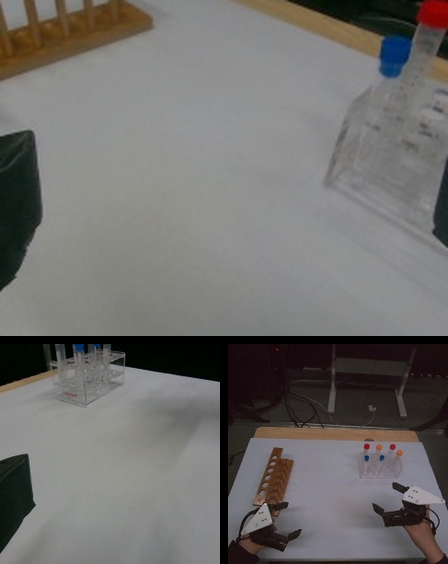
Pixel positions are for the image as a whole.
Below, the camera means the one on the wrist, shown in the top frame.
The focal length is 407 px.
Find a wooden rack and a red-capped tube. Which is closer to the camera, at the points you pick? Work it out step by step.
Wooden rack: pixel (32, 29), depth: about 40.1 cm
Red-capped tube: pixel (439, 14), depth: about 24.1 cm
Compare the depths: 24.1 < 40.1
Answer: red-capped tube
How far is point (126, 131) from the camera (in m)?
0.34
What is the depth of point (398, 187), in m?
0.27
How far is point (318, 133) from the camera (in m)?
0.35
